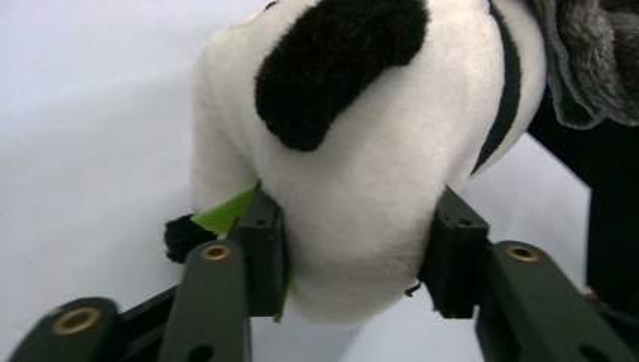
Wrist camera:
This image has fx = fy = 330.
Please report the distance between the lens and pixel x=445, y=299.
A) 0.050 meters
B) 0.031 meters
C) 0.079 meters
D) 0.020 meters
C
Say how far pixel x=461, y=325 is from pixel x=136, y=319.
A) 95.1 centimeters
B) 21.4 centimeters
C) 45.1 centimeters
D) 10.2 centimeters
B
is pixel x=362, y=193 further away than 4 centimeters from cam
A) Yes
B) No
A
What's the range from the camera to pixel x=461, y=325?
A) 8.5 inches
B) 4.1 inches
A
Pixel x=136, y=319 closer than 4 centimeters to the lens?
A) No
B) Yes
A
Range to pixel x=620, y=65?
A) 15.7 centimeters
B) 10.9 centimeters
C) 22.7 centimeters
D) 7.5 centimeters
A
